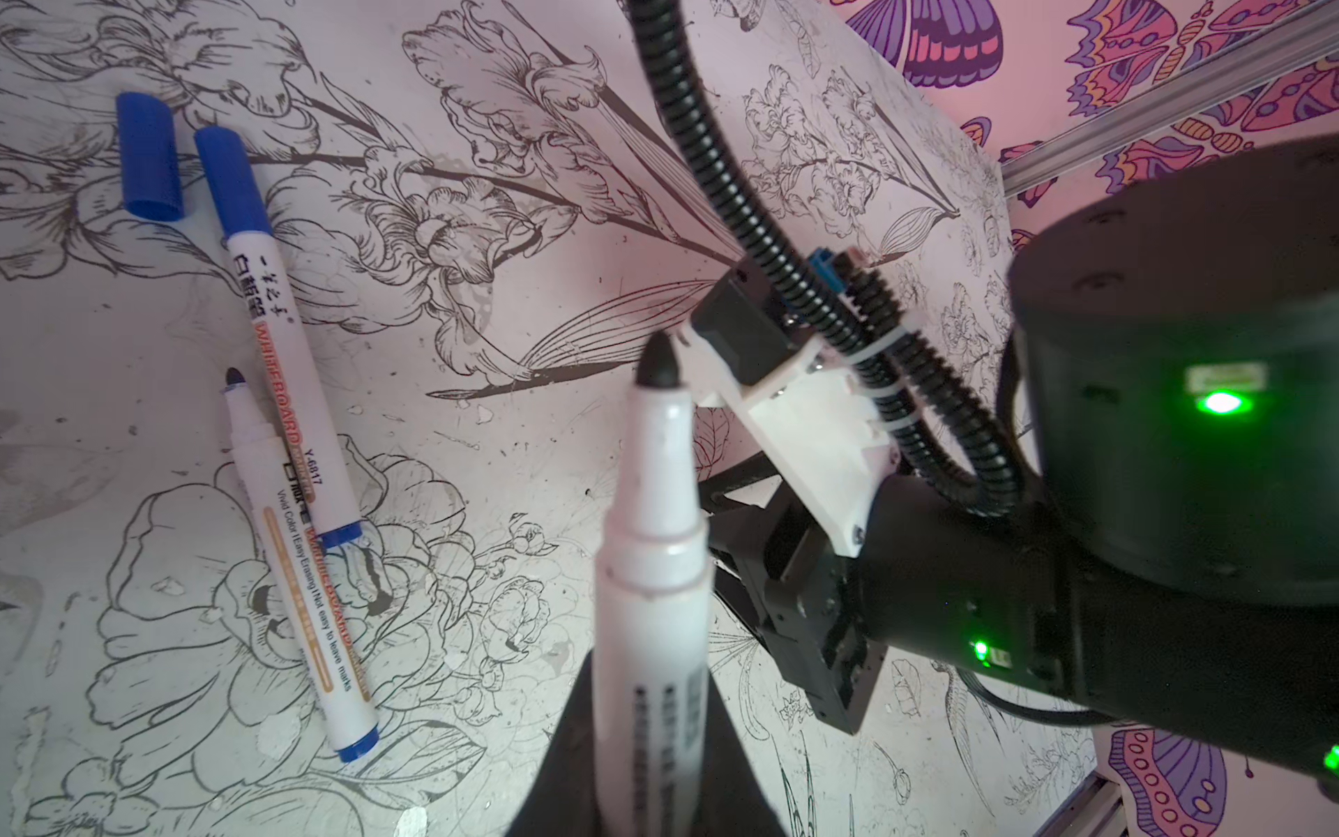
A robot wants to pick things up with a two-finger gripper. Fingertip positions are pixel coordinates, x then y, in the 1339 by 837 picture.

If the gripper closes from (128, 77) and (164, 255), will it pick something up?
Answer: Yes

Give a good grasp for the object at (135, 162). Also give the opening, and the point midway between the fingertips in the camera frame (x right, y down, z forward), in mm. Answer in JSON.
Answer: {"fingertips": [[156, 86], [161, 251]], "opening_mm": 54, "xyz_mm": [-160, -75, 155]}

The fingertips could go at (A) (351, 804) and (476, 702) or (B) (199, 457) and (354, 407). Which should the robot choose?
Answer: B

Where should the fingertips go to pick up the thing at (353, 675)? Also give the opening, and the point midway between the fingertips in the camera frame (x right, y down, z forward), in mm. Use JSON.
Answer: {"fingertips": [[190, 467], [367, 422]], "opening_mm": 50, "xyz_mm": [-123, 11, 163]}

